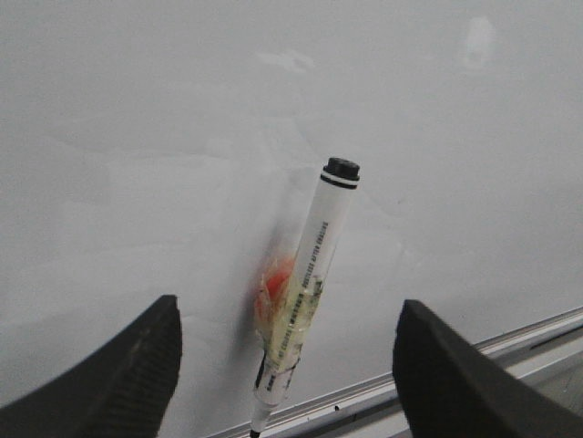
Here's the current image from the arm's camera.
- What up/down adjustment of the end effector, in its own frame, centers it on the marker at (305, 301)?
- down 3.2 centimetres
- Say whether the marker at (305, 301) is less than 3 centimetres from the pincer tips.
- no
